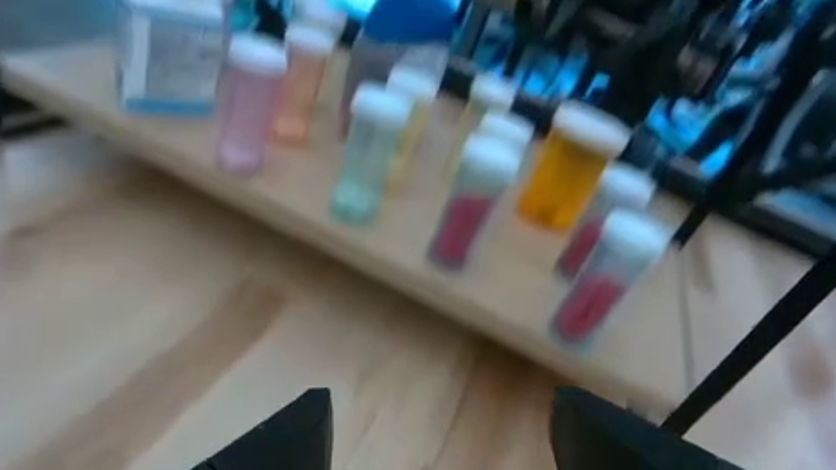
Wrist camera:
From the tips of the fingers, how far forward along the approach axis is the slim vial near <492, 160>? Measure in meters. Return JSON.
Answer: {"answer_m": 0.166}
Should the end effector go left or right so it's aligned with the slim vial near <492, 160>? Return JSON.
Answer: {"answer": "right"}
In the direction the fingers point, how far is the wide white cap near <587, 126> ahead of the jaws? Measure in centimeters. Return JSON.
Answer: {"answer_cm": 25.0}
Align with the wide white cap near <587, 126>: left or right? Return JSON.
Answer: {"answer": "right"}
